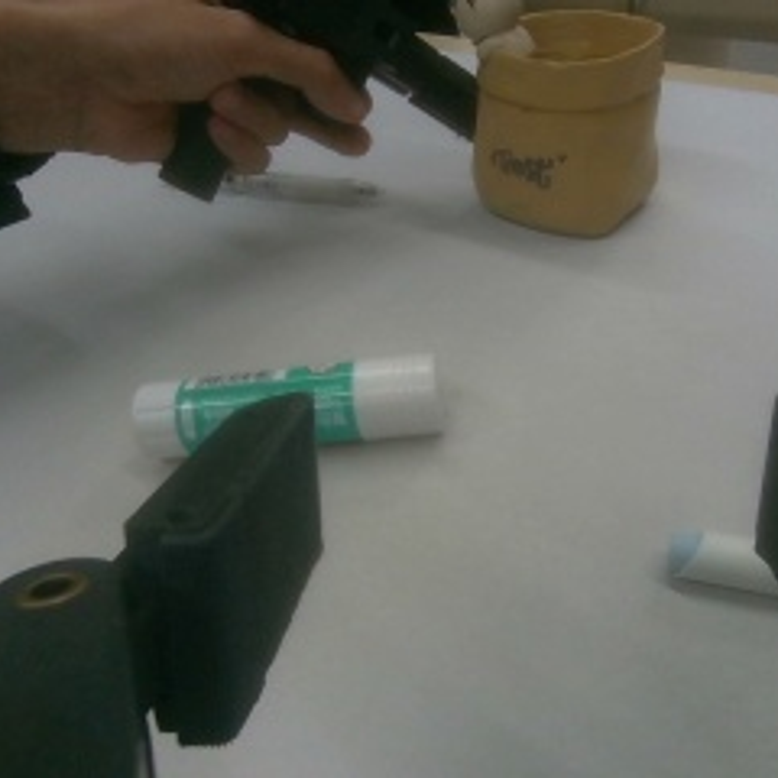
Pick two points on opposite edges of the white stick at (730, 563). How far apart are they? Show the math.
Physical span ≈ 1.4 cm
Endpoints: (726, 589), (736, 535)
Span in the image = √((736 − 726)² + (589 − 535)²) = 55 px
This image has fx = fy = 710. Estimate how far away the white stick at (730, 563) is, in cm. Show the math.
Distance from the camera = focal length × physical span ÷ span in the image = 710 × 1.4 ÷ 55 = 18.1 cm
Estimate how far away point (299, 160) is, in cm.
42.2
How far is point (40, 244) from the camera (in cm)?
36.4
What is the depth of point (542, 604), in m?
0.18
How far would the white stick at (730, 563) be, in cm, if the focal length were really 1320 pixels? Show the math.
Distance from the camera = focal length × physical span ÷ span in the image = 1320 × 1.4 ÷ 55 = 33.6 cm
